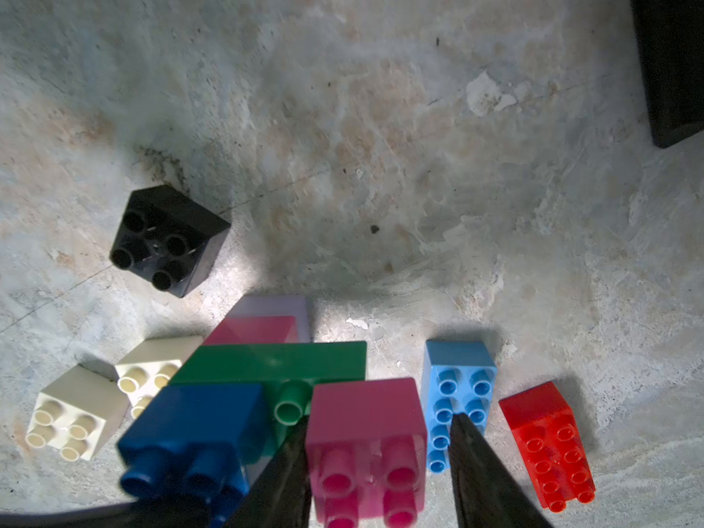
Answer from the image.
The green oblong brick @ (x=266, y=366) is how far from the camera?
0.102 metres.
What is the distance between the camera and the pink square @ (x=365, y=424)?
0.077 metres.
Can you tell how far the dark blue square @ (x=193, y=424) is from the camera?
0.085 metres.
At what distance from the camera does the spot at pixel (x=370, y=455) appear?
0.075 metres.
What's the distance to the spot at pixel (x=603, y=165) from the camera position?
0.120 metres.
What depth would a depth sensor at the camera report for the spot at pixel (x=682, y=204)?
0.123 metres.
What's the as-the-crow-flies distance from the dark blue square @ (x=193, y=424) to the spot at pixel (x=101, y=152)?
0.113 metres.
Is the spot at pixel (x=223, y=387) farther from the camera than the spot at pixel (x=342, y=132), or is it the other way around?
The spot at pixel (x=342, y=132).
